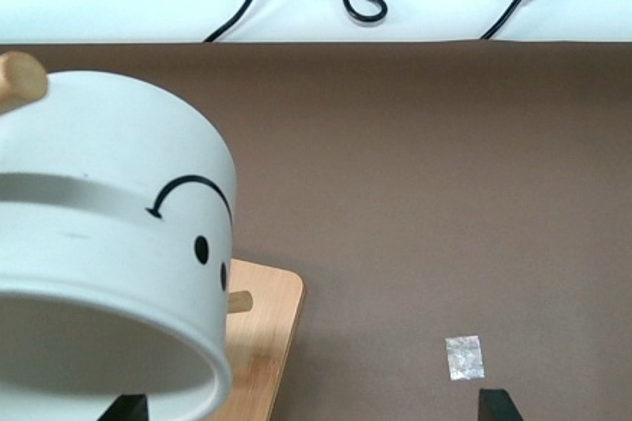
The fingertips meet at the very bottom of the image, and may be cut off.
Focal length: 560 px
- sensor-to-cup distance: 12.7cm
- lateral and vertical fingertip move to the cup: 5.3cm to the left; 5.0cm up
